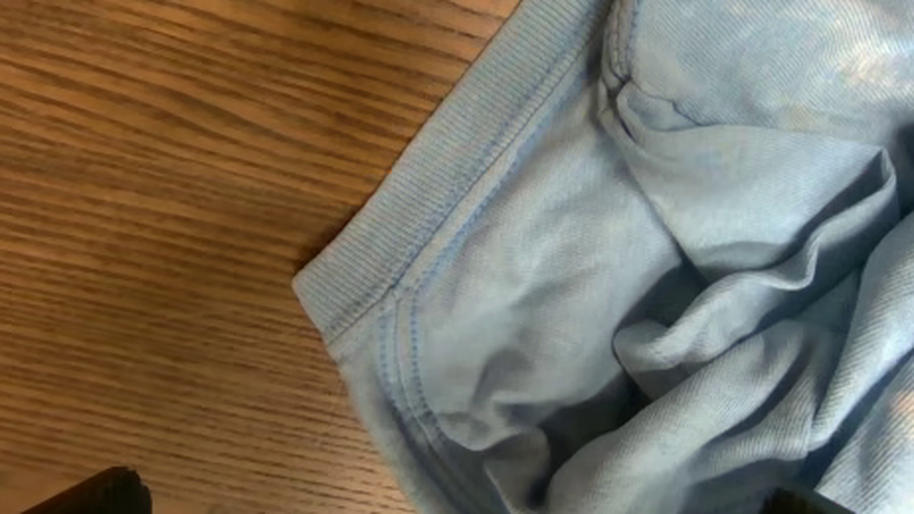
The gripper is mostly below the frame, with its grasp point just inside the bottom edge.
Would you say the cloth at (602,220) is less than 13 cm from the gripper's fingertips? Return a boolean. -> True
